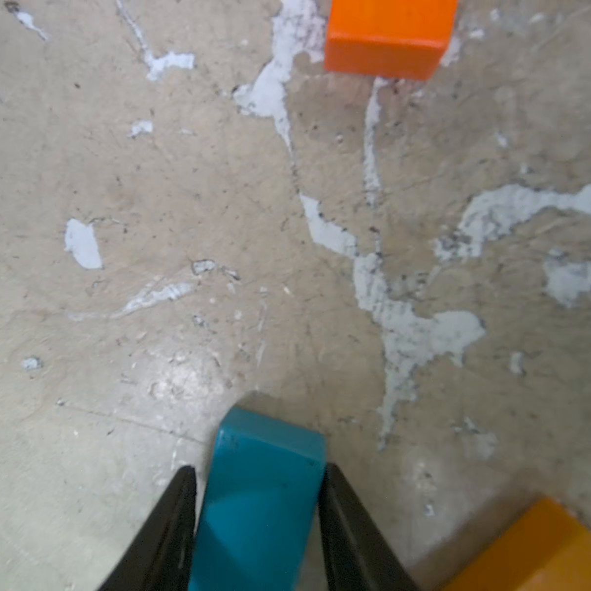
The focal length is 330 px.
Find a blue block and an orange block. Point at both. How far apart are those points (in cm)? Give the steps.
Blue block: at (268, 462), depth: about 8.7 cm
Orange block: at (386, 38), depth: about 7.9 cm
Offset across the image: about 10.2 cm
Depth offset = 8.7 - 7.9 = 0.8 cm
Total distance = sqrt(offset across the image^2 + depth offset^2) = sqrt(10.2^2 + 0.8^2) = 10.2 cm
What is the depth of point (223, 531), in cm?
8.9
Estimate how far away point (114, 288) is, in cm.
10.9
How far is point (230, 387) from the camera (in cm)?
10.3
